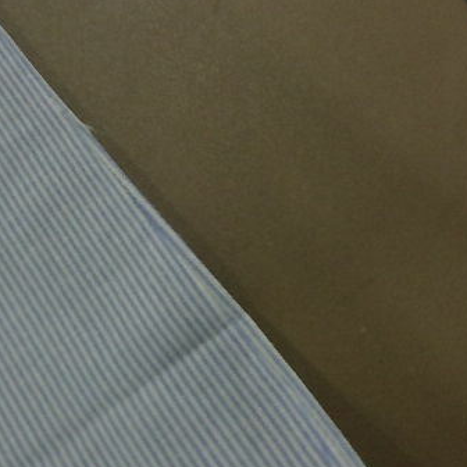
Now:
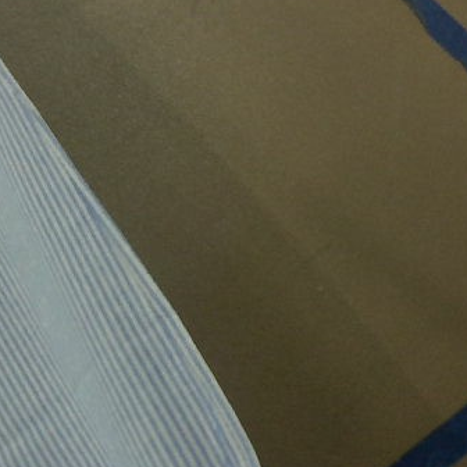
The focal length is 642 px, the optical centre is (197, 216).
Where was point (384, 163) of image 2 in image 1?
[437, 183]
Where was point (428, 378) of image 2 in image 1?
out of view
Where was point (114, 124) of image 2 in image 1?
[126, 137]
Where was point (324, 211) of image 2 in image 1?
[367, 239]
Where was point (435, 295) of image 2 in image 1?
out of view
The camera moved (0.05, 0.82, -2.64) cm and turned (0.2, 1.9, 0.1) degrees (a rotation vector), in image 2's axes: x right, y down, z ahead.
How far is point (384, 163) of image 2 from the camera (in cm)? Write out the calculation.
Same point in image 1: (437, 183)
Lens distortion: small
Corrected for the turn = (437, 183) rotated by (-0.2, -1.9, -0.1) degrees = (413, 185)
Shift in x = 413 - 384 = 29 px
Pixels from centre = 413 - 197 = 216 px
Depth = (focal length · move right - pixels from centre · move ahead) / shift = (642 · 0.05 - 216 · (-2.64)) / 29 = (32.1 - (-570.24)) / 29 = 602.34 / 29 = 20.8 cm
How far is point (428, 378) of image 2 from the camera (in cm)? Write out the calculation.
Same point in image 1: out of view, so can't triangulate
Depth by eye ≈ 18.6 cm
